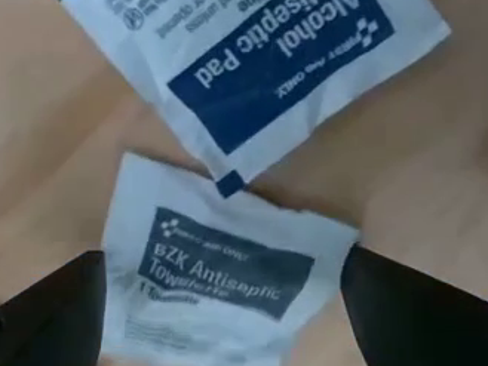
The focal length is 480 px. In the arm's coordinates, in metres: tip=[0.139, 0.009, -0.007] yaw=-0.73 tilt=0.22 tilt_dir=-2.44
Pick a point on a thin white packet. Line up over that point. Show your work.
Thin white packet: at (255, 11)
Where the gripper would land: (220, 264)
Error right in the image ≈ 0.004 m
Error up in the image ≈ 0.056 m
Image right, in the arm's axes = (cos(yaw), sin(yaw)) = (cos(-0.73), sin(-0.73)) = (0.745, -0.667)
Image up, in the arm's axes = (-sin(yaw), cos(yaw)) = (0.667, 0.745)
Move = error right * image right + error up * image up = 0.004 * (0.745, -0.667) + 0.056 * (0.667, 0.745) = (0.040, 0.039) m
Goal = tip + move = (0.139, 0.009) + (0.040, 0.039) = (0.179, 0.048) m
Distance to move = sqrt(0.040^2 + 0.039^2) = 0.056 m
Lined up before the move (within 0.02 m)? 0.056 >= 0.02, so no
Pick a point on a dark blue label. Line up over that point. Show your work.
Dark blue label: at (322, 22)
Where the gripper would land: (220, 264)
Error right in the image ≈ 0.014 m
Error up in the image ≈ 0.054 m
Image right, in the arm's axes = (cos(yaw), sin(yaw)) = (cos(-0.73), sin(-0.73)) = (0.745, -0.667)
Image up, in the arm's axes = (-sin(yaw), cos(yaw)) = (0.667, 0.745)
Move = error right * image right + error up * image up = 0.014 * (0.745, -0.667) + 0.054 * (0.667, 0.745) = (0.046, 0.031) m
Goal = tip + move = (0.139, 0.009) + (0.046, 0.031) = (0.185, 0.040) m
Distance to move = sqrt(0.046^2 + 0.031^2) = 0.055 m
Lined up before the move (within 0.02 m)? 0.055 >= 0.02, so no
